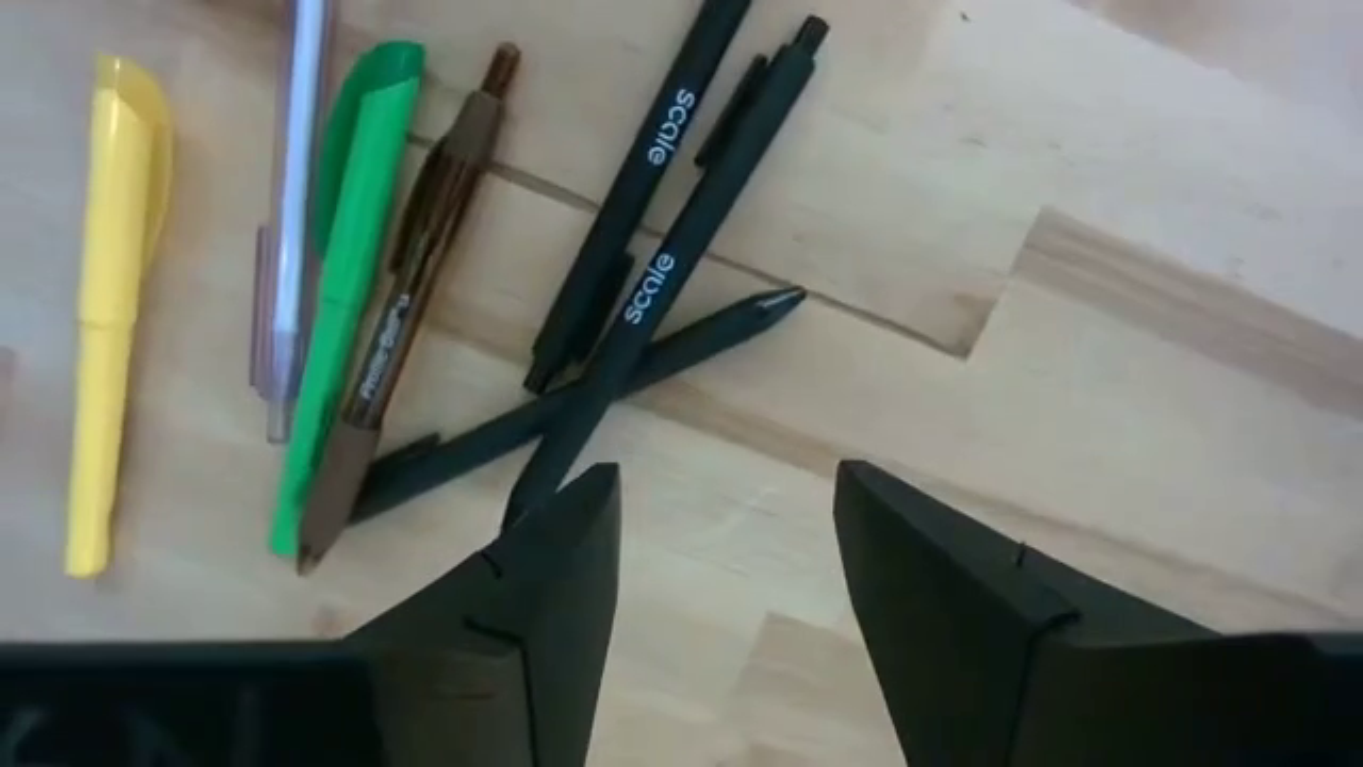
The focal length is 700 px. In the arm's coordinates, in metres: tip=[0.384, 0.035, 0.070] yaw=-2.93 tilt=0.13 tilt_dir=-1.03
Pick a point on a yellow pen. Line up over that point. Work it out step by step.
Yellow pen: at (107, 309)
Going straight down, the gripper lands at: (731, 380)
Offset right in the picture ≈ -0.154 m
Offset up in the picture ≈ 0.021 m
Picture right, in the arm's axes = (cos(yaw), sin(yaw)) = (cos(-2.93), sin(-2.93)) = (-0.978, -0.210)
Picture up, in the arm's axes = (-sin(yaw), cos(yaw)) = (0.210, -0.978)
Move = offset right × picture right + offset up × picture up = -0.154 × (-0.978, -0.210) + 0.021 × (0.210, -0.978) = (0.155, 0.012) m
New position = tip + move = (0.384, 0.035) + (0.155, 0.012) = (0.539, 0.047) m
Distance to move = √(0.155² + 0.012²) = 0.155 m
Lined up to begin with (within 0.02 m)? 0.155 ≥ 0.02, so no
